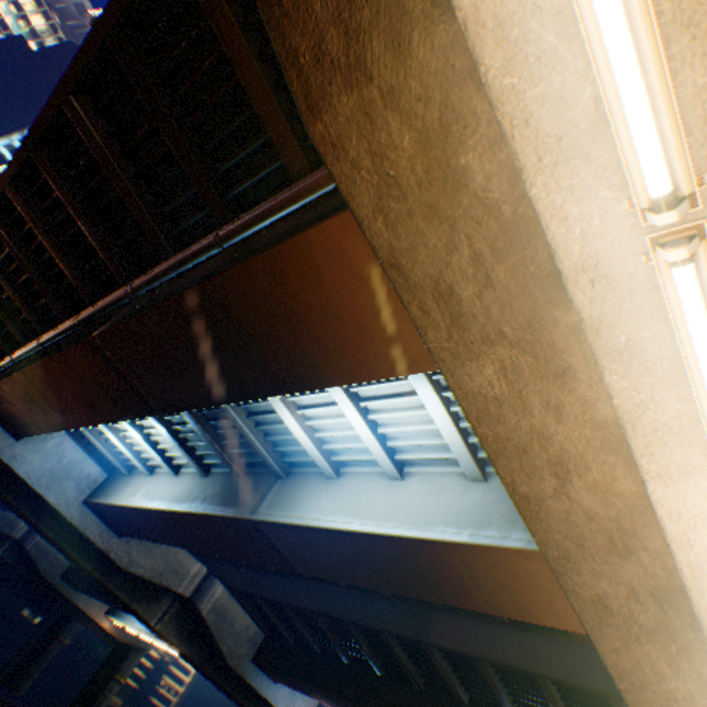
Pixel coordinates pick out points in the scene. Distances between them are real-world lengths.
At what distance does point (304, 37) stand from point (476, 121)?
52.6 inches

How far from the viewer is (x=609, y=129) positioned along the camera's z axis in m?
2.31

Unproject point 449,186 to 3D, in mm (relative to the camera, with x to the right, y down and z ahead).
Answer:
(643, -1140, 3424)

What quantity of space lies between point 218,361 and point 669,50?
666 cm

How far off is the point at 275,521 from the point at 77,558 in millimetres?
12900

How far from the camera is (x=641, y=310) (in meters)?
2.75

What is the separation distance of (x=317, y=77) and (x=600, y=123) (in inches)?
77.1

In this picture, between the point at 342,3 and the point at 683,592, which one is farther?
the point at 683,592

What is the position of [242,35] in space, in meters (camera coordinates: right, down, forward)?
(-1.36, -3.82, 5.87)

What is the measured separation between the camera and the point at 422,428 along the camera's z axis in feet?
28.7

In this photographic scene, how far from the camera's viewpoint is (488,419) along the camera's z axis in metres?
4.62

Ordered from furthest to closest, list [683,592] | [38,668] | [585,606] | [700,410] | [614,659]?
1. [38,668]
2. [614,659]
3. [585,606]
4. [683,592]
5. [700,410]

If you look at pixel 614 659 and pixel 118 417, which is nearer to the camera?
pixel 614 659

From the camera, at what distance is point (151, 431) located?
14.7m

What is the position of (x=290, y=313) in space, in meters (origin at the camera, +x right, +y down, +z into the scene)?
(-0.83, -0.50, 6.17)

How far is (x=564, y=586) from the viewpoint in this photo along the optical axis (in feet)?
18.9

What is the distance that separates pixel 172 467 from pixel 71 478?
548 cm

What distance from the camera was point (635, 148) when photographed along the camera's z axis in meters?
2.29

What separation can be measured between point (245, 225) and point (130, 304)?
508 cm

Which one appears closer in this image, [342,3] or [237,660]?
[342,3]

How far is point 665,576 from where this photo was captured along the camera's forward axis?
491 cm

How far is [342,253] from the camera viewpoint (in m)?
5.23

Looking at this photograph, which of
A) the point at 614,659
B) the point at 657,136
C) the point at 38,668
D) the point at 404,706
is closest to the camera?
the point at 657,136
